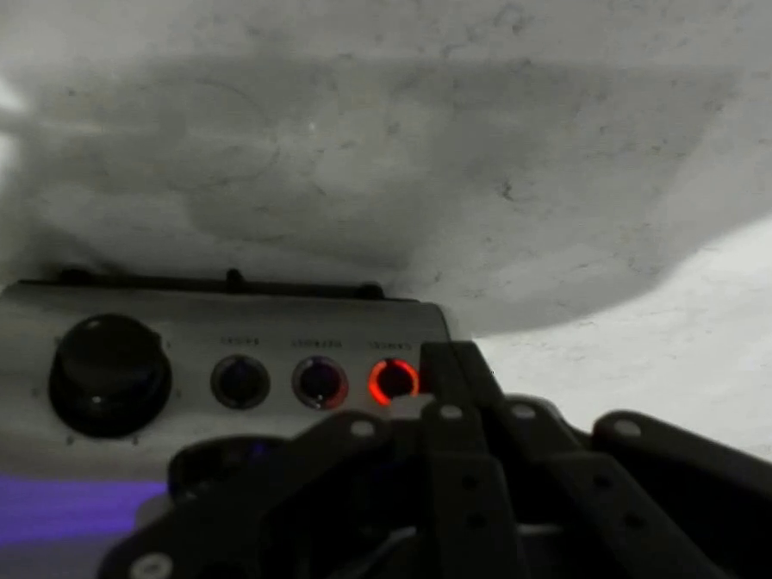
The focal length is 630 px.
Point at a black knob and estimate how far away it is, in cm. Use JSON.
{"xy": [108, 376], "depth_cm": 15.5}
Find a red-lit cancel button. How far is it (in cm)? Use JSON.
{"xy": [393, 381], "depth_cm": 19.1}
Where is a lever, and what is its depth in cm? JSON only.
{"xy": [221, 461], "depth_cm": 15.6}
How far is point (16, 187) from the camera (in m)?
0.174
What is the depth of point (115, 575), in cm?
8.3
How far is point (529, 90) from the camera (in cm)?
15.7
